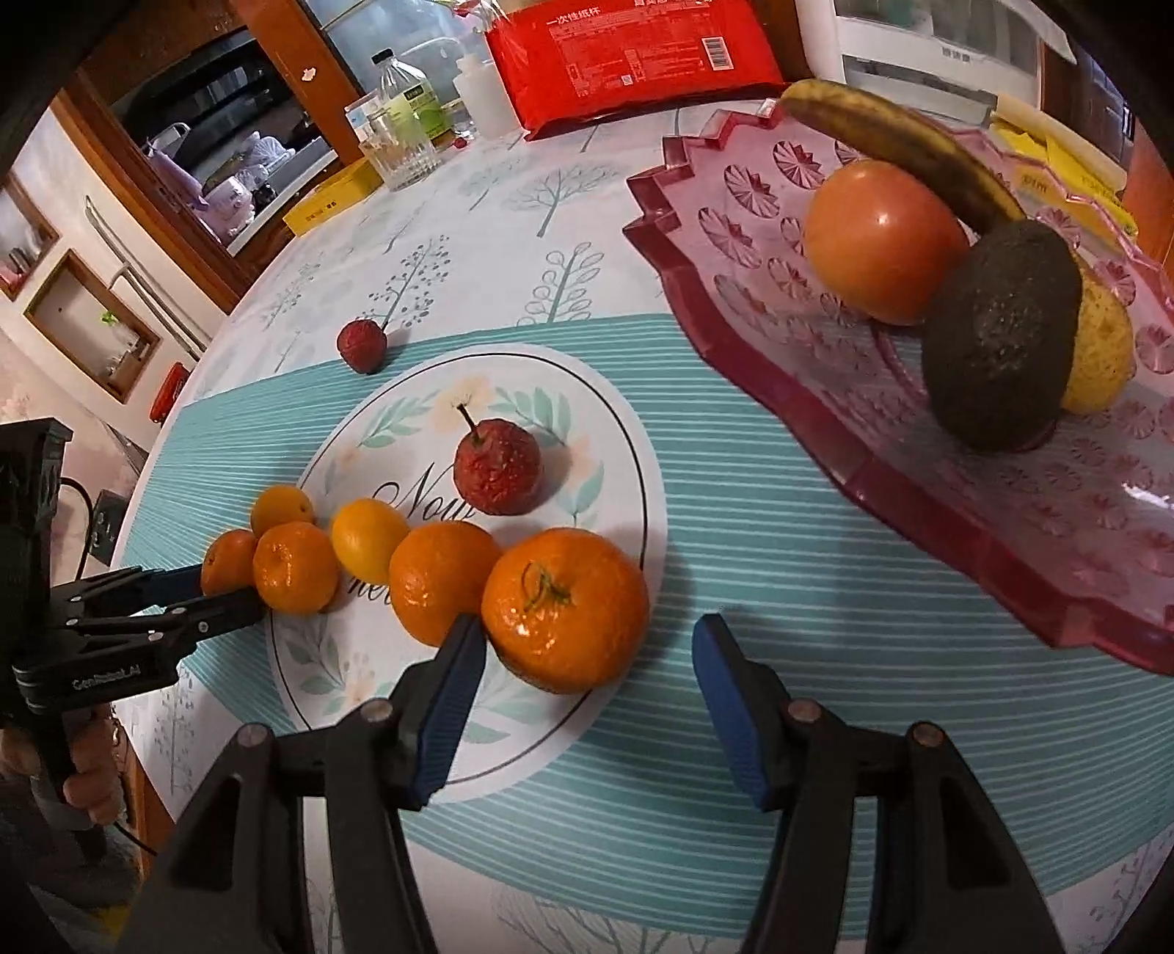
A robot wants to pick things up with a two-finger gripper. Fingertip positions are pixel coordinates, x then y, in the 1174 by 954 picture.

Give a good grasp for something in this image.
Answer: [[454, 530], [563, 429]]

